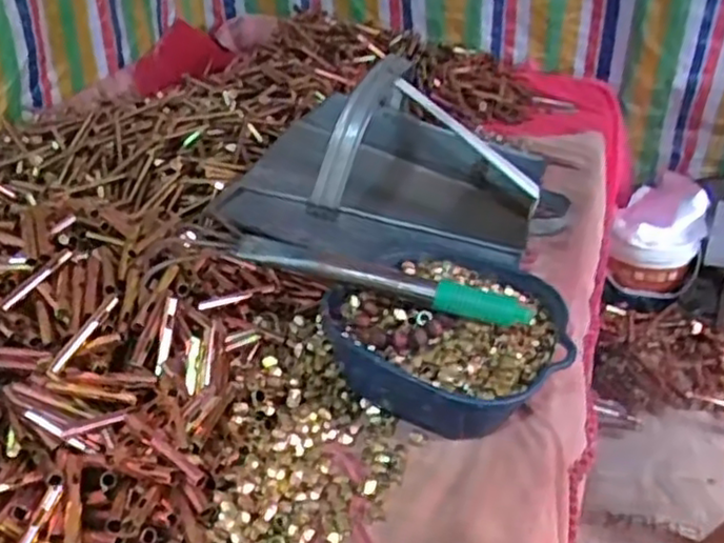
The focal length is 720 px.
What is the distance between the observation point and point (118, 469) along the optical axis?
0.543 m

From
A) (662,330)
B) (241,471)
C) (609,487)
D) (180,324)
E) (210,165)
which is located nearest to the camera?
(241,471)

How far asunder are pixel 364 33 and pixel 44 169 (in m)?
0.725

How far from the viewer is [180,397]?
617 mm

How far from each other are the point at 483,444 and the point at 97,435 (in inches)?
13.02

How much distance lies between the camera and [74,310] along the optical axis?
0.647m

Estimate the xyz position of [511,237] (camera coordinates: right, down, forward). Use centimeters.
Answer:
(22.0, -5.0, 106.2)

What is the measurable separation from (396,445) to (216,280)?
0.816ft

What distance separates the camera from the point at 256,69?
131.7 cm

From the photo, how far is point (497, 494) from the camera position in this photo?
1.924 ft

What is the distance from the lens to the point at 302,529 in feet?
1.855

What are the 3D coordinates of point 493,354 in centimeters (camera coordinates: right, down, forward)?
(11.6, 7.3, 63.9)

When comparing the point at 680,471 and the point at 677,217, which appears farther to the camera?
the point at 677,217

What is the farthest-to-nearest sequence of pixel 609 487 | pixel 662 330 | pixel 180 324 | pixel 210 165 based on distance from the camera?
pixel 662 330
pixel 609 487
pixel 210 165
pixel 180 324

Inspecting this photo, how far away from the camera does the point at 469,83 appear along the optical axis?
1.533m

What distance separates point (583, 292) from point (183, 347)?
26.47 inches

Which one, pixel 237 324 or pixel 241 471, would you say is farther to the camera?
pixel 237 324

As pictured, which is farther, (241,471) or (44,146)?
(44,146)

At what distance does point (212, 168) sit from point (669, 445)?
36.93 inches

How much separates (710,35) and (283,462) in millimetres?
1469

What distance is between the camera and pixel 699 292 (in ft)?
6.285

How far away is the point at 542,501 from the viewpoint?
1.976ft

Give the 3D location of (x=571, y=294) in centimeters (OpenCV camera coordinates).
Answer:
(31.2, 3.4, 107.8)
